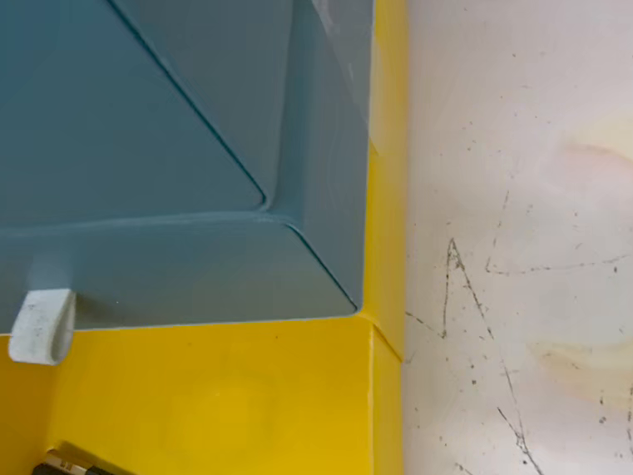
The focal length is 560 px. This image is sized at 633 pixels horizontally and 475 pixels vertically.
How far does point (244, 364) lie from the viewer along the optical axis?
291 millimetres

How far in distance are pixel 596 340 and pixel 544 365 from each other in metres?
0.028

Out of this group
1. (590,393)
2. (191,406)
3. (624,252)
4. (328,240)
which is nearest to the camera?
(328,240)

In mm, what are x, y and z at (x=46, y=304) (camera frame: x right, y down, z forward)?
(-80, 21, 199)

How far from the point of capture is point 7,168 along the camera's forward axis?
0.132m

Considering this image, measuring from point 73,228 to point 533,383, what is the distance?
19.3 centimetres

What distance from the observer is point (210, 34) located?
0.378 ft

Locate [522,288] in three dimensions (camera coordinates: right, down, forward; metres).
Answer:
(0.104, 0.023, 0.265)

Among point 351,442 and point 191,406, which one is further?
point 191,406

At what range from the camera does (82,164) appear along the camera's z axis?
0.418 ft

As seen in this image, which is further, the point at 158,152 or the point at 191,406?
the point at 191,406

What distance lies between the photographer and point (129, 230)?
15.4 centimetres

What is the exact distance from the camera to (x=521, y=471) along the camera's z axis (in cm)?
23.1

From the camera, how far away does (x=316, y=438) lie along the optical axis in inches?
10.44

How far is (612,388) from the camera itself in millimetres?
231

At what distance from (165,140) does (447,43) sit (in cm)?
26.5

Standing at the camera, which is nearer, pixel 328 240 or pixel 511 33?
pixel 328 240

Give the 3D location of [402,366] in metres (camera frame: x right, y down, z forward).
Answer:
(0.043, 0.059, 0.271)

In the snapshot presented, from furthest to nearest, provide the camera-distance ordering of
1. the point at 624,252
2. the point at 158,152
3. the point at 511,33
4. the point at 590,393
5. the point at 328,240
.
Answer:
the point at 511,33, the point at 624,252, the point at 590,393, the point at 328,240, the point at 158,152

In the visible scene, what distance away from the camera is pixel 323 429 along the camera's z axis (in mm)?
265

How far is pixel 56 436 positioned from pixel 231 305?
0.540 ft

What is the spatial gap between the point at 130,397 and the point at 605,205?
10.17 inches

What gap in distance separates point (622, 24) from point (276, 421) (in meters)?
0.281
